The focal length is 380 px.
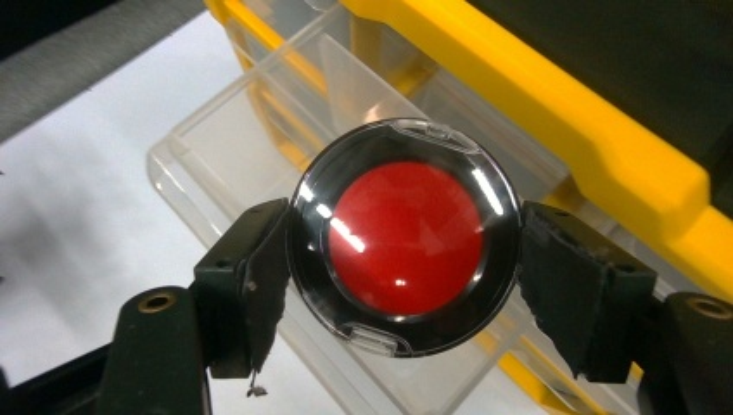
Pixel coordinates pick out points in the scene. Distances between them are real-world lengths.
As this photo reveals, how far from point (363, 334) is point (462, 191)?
0.129ft

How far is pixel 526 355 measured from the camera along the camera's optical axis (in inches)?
10.98

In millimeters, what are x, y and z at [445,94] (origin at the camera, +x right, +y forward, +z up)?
(49, 230, 70)

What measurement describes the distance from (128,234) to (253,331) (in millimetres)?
417

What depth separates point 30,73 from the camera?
1.300 m

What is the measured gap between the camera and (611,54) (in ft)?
0.340

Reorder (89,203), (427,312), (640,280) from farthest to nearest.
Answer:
(89,203)
(427,312)
(640,280)

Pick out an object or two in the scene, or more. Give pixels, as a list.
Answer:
- open clear drawer (227, 149)

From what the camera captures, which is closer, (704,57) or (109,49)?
(704,57)

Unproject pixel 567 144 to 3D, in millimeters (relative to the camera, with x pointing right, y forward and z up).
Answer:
(57, 105, 18)

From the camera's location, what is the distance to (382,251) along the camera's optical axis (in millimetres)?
84

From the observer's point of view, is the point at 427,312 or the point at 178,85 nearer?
the point at 427,312

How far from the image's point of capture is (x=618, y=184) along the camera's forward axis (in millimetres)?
97

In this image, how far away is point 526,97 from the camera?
0.349 feet

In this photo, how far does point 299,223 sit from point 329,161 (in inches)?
0.64

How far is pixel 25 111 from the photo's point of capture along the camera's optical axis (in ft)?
4.117

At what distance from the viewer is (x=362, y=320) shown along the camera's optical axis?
0.085 meters

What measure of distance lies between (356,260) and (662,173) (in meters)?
0.080
